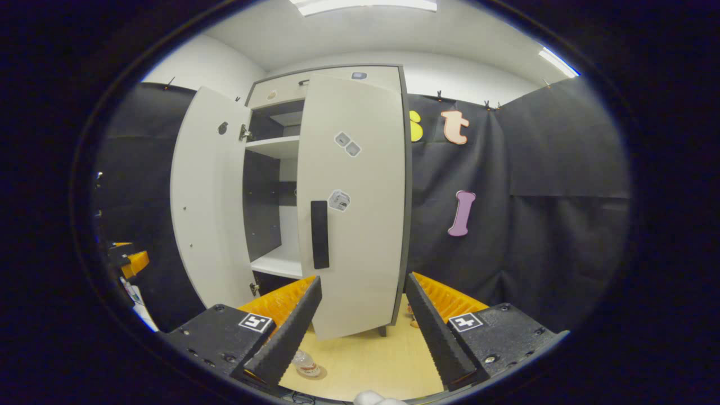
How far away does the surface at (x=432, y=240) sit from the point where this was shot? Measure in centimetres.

around 100.1 centimetres

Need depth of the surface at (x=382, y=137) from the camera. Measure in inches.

around 16.1 inches

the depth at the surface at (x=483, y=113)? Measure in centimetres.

around 87.2 centimetres

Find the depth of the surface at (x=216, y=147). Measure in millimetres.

around 322 millimetres

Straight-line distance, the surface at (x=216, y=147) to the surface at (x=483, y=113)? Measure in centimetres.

around 146.3 centimetres

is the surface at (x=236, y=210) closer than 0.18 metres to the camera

no

